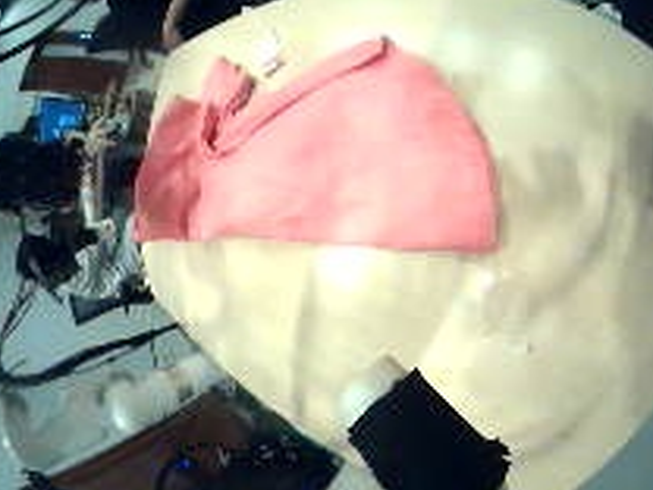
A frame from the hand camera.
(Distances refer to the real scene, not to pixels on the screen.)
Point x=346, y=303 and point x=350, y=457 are 12.3 in apart.
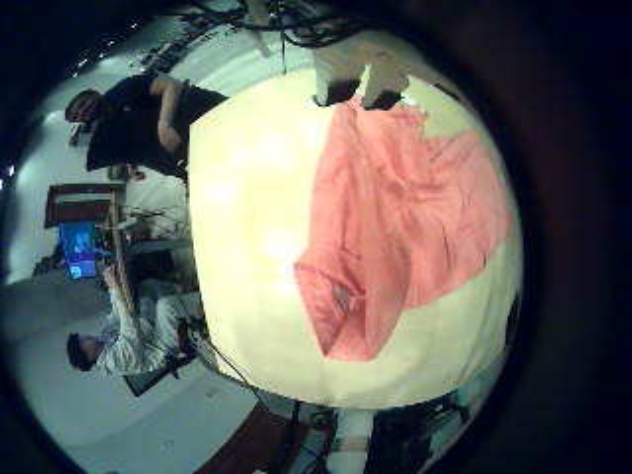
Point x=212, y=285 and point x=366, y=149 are 15.1 in apart.
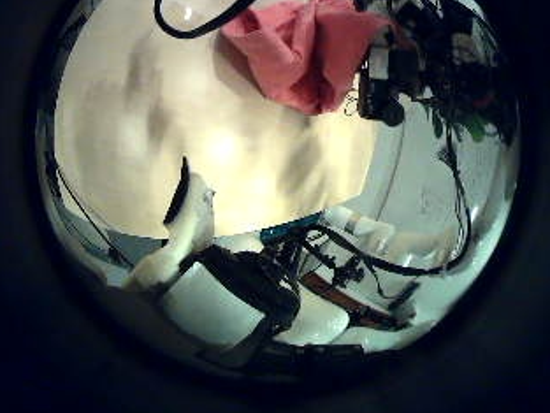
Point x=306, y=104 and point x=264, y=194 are 8.0 in apart.
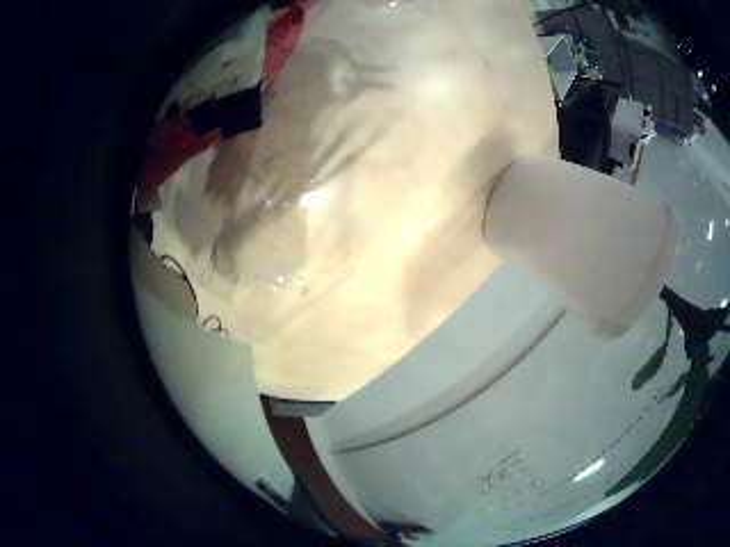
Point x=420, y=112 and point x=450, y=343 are 32.3 in apart.
